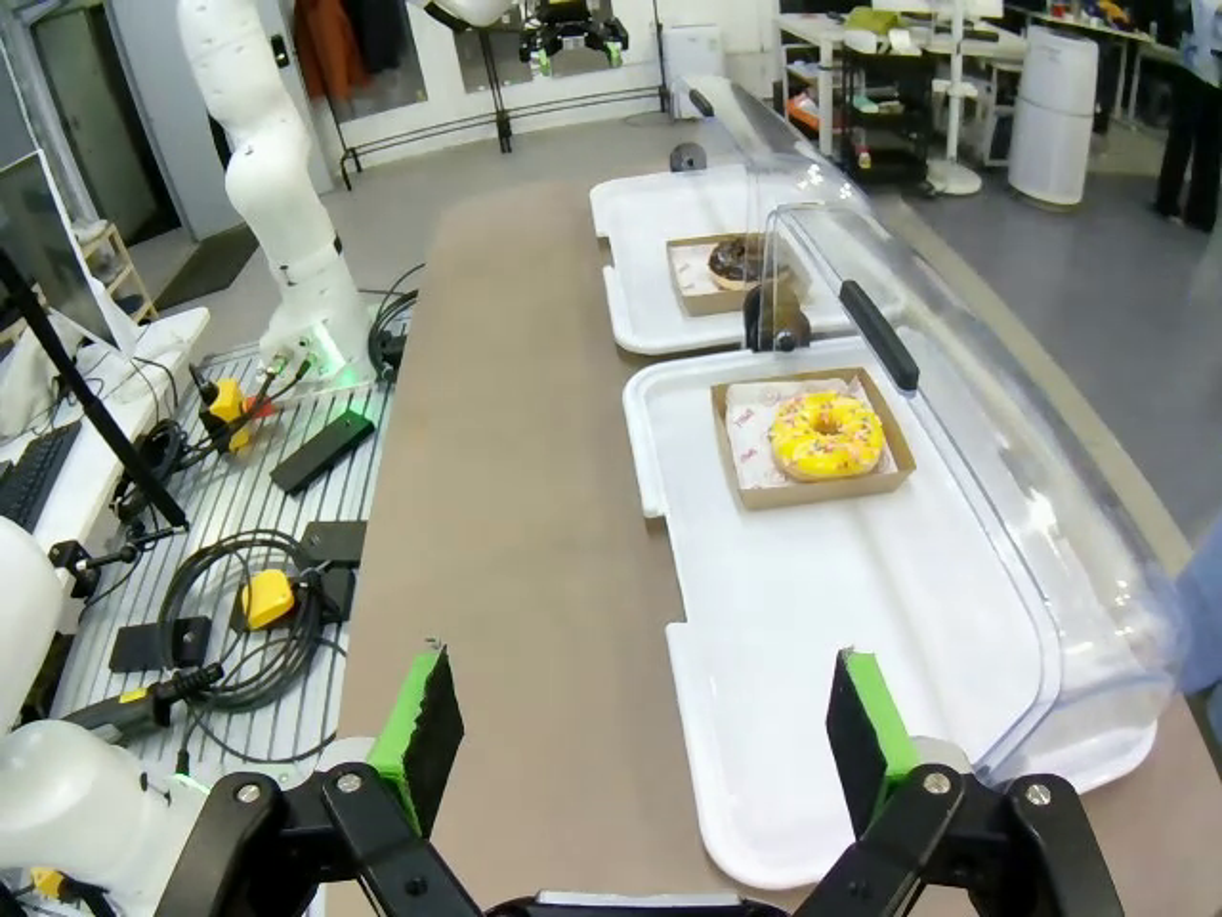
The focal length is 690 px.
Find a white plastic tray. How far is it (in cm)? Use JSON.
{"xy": [642, 211], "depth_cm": 92.8}
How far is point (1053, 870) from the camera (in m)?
0.067
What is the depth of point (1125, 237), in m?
2.500
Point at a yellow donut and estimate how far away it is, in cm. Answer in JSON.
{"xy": [825, 434], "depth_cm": 54.1}
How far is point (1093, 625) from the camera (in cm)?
24.0
